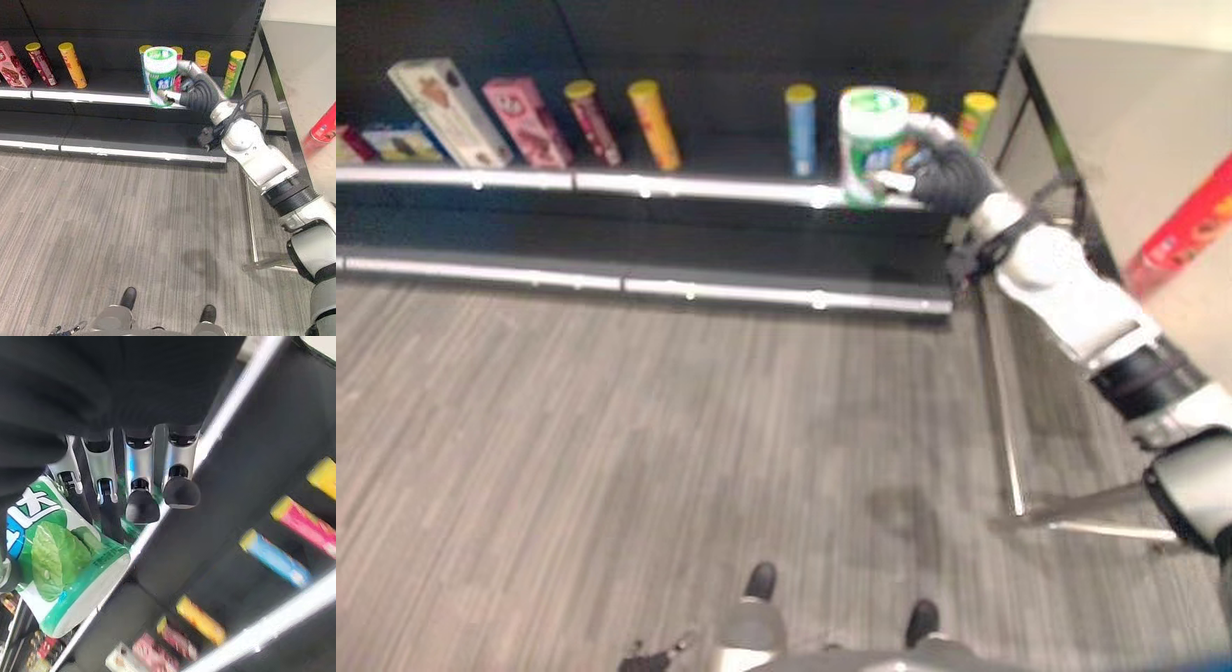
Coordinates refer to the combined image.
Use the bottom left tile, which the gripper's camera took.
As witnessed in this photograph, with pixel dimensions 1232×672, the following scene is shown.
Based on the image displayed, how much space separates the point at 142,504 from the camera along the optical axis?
5.51 inches

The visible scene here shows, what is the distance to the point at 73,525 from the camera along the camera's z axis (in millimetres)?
117

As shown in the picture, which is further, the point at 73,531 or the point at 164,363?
the point at 73,531

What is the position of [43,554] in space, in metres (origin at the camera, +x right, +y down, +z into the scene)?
(-0.060, 0.024, 0.098)

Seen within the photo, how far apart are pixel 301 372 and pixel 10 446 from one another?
822 mm

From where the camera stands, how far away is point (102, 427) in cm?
5.9

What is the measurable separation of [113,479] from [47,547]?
0.220 ft

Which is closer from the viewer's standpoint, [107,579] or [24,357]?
[24,357]

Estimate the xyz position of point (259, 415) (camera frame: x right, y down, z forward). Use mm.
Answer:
(279, -273, 754)

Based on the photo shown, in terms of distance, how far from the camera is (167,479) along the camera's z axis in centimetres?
13.6

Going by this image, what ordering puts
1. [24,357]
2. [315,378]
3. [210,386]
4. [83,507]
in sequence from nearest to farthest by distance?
[24,357], [210,386], [83,507], [315,378]

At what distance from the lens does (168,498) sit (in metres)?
0.140

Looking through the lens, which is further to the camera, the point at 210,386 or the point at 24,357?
the point at 210,386

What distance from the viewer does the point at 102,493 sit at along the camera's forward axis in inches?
5.79

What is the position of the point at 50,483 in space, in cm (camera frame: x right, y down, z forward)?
(-7.2, -1.2, 12.7)

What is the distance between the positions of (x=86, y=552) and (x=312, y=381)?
2.664 ft

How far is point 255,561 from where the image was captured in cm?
91.0

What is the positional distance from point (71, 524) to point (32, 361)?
92 mm

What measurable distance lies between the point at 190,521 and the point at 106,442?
845mm

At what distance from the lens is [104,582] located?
0.388 ft

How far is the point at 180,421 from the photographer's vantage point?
0.074 meters

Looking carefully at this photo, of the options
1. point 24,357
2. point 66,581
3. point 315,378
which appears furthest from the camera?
point 315,378

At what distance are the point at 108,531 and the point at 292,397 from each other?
771mm
